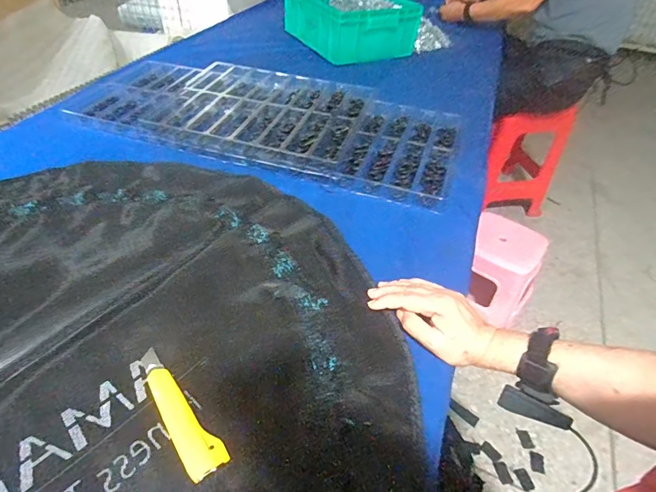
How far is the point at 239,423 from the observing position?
41.8 centimetres

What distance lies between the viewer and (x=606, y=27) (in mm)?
1423

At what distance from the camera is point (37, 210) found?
64.0cm

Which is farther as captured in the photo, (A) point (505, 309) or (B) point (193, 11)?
(B) point (193, 11)

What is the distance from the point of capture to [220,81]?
981mm

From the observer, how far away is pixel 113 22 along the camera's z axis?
7.462 ft

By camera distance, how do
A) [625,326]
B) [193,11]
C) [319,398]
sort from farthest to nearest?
[193,11] → [625,326] → [319,398]

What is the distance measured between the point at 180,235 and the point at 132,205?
121mm

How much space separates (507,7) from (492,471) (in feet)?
4.986

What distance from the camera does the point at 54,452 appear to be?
1.194 feet

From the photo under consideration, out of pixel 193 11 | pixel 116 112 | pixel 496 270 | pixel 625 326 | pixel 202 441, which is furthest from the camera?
pixel 193 11

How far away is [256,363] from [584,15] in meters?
1.614

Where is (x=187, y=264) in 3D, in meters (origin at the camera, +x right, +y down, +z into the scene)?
(-0.219, 0.028, 0.590)

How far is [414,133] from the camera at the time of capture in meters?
0.888

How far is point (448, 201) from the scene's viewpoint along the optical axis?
72.2cm

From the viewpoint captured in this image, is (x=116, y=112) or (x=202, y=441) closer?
(x=202, y=441)

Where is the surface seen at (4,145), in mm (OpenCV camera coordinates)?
(-694, -215, 774)

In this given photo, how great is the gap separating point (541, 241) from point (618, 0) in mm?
831

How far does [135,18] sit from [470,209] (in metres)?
2.392

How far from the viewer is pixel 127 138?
813 mm

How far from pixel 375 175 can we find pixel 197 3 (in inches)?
72.73

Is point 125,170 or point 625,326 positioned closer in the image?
point 125,170

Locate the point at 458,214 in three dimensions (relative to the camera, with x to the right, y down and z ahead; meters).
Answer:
(0.224, -0.056, 0.712)
